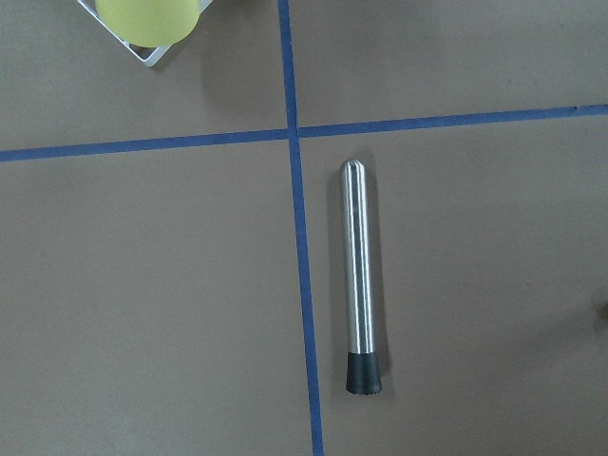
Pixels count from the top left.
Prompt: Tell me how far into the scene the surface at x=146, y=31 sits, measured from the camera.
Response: It's about 320mm away.

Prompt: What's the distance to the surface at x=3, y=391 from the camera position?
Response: Depth: 410mm.

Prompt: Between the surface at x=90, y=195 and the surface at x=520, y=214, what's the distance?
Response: Close to 399mm.

